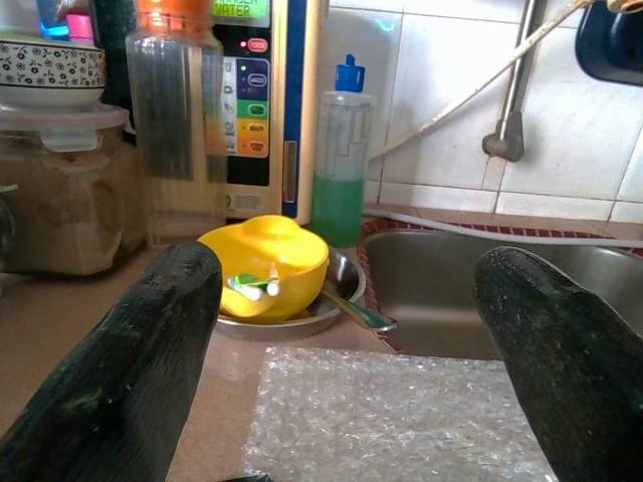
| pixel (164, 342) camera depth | 6.8cm |
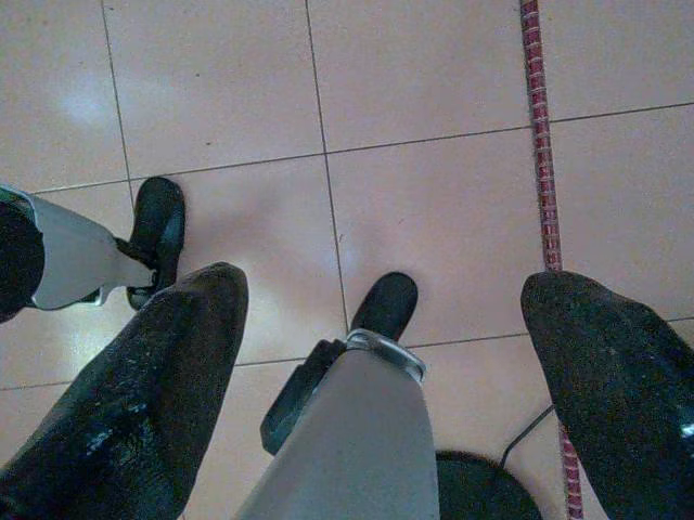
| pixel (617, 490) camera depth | 7.0cm |
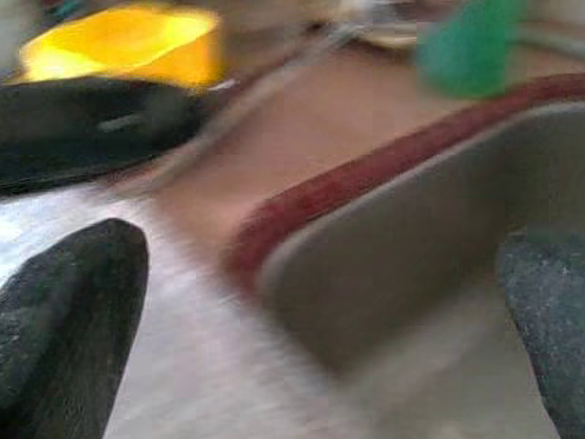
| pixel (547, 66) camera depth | 39.2cm |
